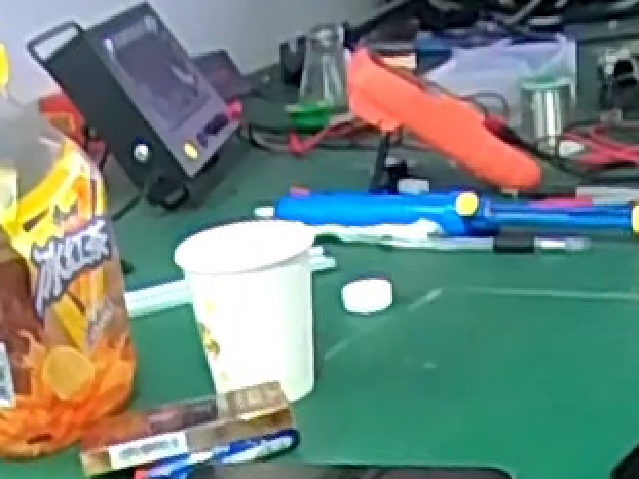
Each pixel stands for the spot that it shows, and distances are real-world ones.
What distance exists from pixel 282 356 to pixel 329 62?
0.88 metres

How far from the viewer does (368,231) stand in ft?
3.02

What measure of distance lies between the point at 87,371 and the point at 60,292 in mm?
44

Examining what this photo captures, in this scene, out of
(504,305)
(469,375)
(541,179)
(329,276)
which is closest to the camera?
(469,375)

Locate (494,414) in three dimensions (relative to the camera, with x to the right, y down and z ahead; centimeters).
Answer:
(8.4, 8.4, 60.8)

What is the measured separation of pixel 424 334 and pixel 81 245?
0.21 m

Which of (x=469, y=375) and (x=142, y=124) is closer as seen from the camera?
(x=469, y=375)

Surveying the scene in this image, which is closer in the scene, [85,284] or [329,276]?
[85,284]

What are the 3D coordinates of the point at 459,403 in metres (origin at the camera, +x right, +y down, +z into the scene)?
(0.070, 0.082, 0.629)

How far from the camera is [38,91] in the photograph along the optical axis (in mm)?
1395

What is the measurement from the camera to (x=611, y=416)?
604mm

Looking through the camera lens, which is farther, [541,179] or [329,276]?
[541,179]

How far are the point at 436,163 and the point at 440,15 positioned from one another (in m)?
1.14

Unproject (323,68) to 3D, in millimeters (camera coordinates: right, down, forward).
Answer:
(5, -206, 1508)

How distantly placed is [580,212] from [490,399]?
0.31 meters

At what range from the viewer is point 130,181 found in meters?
1.05

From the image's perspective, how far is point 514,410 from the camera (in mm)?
612

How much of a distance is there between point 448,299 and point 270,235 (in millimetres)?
155

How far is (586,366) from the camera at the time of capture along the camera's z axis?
0.67 meters

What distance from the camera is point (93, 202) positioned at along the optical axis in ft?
2.13

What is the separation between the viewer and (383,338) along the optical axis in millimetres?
737

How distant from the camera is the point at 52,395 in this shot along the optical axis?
622mm

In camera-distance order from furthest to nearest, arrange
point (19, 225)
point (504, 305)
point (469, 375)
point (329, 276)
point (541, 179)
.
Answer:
point (541, 179), point (329, 276), point (504, 305), point (469, 375), point (19, 225)
